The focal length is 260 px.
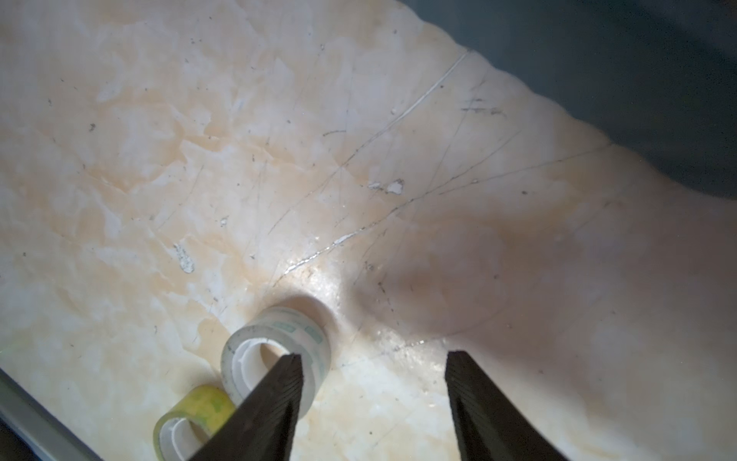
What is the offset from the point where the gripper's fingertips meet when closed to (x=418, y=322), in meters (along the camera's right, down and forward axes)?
(0.022, -0.010, 0.023)

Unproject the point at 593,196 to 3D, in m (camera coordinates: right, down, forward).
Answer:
(0.086, -0.011, 0.099)

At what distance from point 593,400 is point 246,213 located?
0.566ft

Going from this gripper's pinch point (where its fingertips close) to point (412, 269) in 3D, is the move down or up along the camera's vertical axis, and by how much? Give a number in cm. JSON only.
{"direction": "up", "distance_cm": 3.3}

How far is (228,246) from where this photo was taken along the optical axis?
0.436 ft

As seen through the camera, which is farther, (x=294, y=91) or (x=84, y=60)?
(x=84, y=60)

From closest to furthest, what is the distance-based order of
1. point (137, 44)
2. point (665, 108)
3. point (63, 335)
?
1. point (665, 108)
2. point (137, 44)
3. point (63, 335)

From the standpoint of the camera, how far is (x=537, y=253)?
10.5 centimetres

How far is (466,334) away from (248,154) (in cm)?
12.8

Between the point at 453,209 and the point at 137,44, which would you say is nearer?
the point at 453,209

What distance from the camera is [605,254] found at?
0.329 ft

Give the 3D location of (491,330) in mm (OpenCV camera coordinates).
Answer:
(54, 42, 112)

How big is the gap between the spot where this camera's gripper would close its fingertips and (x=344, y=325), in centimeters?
3.3

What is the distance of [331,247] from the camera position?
122 millimetres

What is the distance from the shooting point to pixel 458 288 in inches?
4.44

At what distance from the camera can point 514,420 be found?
6.4cm

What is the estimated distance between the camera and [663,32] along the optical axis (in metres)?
0.086

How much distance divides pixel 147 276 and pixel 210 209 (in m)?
0.057

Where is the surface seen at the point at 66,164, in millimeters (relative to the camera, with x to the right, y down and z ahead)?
(-173, -34, 148)

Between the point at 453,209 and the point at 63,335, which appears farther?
the point at 63,335

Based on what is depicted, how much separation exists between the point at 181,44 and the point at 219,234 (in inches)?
3.45

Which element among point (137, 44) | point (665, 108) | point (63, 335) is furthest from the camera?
point (63, 335)

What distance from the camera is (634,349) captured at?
0.335ft

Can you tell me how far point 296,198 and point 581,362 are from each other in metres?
0.140

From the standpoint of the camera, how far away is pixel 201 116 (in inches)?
5.02

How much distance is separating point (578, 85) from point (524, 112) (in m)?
0.018

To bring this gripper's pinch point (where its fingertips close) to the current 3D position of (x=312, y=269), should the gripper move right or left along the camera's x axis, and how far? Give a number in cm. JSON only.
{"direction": "left", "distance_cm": 2.8}
